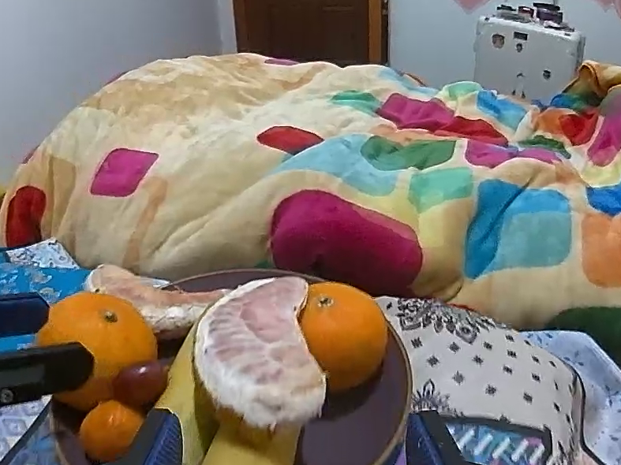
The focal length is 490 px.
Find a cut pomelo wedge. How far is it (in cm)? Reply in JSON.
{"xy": [258, 370], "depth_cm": 18.5}
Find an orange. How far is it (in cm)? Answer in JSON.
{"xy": [342, 319], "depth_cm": 23.7}
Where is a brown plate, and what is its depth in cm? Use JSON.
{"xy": [359, 429], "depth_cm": 22.9}
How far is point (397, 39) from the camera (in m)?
1.760
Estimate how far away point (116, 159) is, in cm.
63.4
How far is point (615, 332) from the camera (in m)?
0.404
